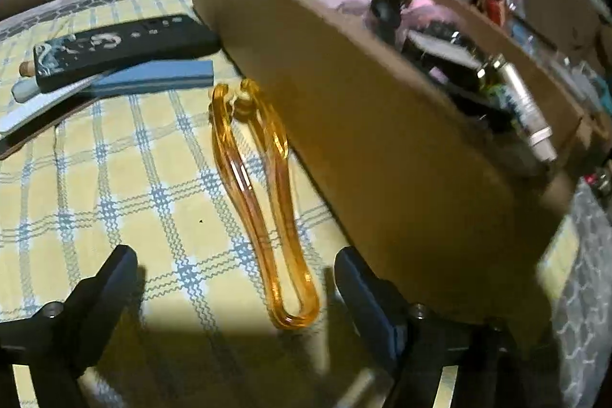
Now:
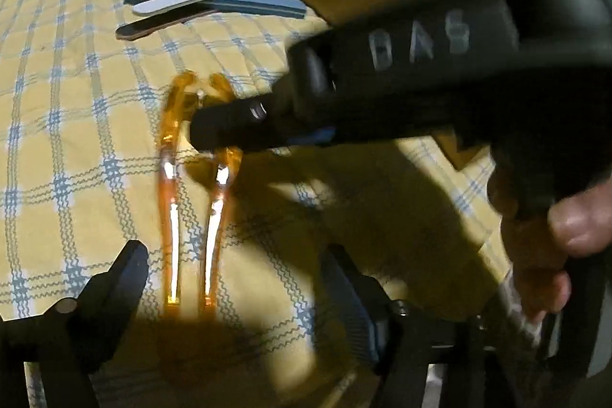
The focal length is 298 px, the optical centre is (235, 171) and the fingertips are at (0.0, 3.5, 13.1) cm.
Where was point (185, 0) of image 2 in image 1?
[58, 96]
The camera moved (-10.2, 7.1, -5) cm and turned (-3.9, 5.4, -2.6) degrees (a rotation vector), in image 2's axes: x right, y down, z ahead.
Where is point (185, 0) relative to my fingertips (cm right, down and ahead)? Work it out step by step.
In image 1: (58, 96)
Lens distortion: too large to triangulate
Depth by eye ≈ 20.9 cm
Right of the camera ≈ -4.0 cm
Down from the camera ≈ -13.8 cm
From the fingertips = (right, down, depth) − fingertips = (-4.0, -13.8, 20.9) − (0.0, 3.5, 13.1) = (-4.0, -17.3, 7.8) cm
Between the fingers? no
